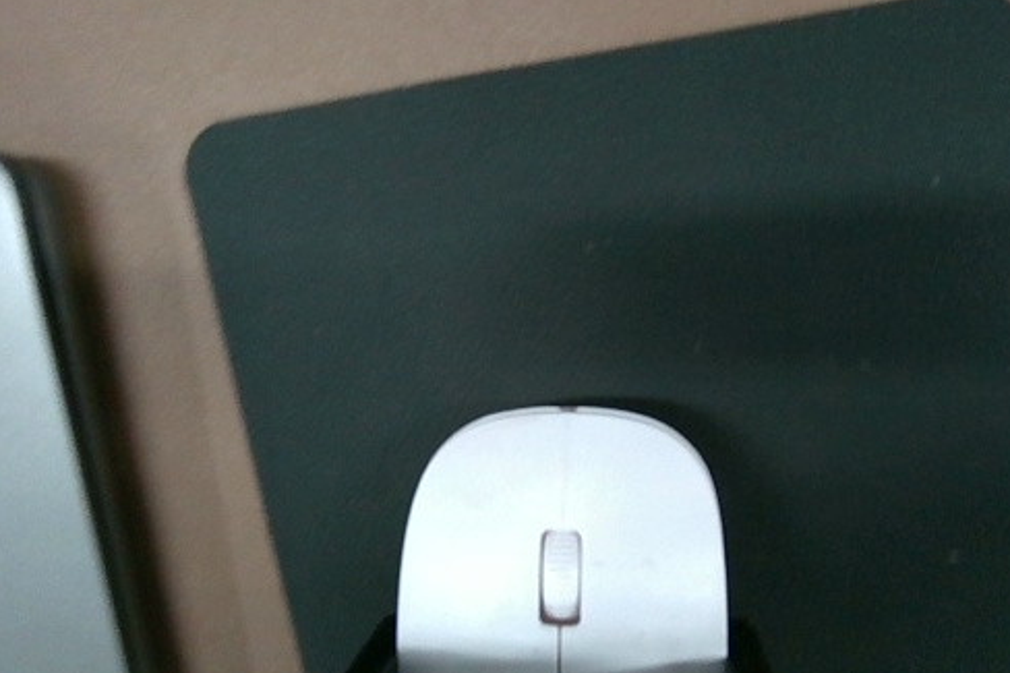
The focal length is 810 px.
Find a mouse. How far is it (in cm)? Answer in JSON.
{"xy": [561, 620], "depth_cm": 13.6}
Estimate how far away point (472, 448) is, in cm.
14.2
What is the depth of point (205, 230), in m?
0.163
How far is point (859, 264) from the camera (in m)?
0.153
